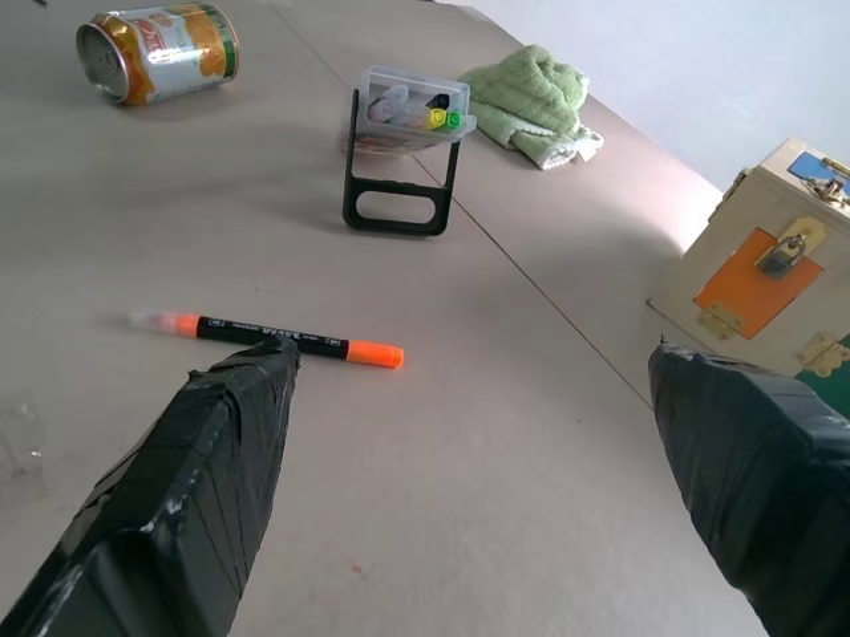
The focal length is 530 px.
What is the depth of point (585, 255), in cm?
41.0
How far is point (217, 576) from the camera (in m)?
0.06
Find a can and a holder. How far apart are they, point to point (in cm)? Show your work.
Can: at (157, 52), depth ≈ 35.9 cm
Holder: at (405, 147), depth ≈ 38.4 cm
Difference in the image plane ≈ 18.1 cm
Depth difference = 38.4 - 35.9 = 2.5 cm
Total distance = √(difference in the image plane² + depth difference²) = √(18.1² + 2.5²) = 18.3 cm
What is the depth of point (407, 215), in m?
0.37
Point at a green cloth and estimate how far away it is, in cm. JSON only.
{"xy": [529, 97], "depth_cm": 50.1}
